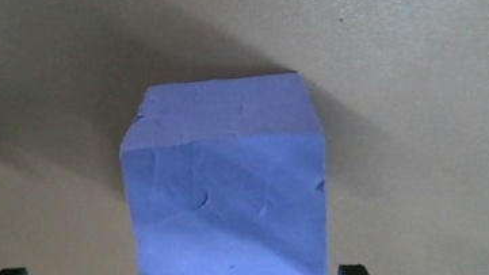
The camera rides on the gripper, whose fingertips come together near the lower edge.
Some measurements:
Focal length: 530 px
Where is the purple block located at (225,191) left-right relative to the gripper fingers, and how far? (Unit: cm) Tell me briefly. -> Best guess: 1.2 centimetres to the right.
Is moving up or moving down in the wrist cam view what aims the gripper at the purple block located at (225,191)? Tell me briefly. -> The answer is up.
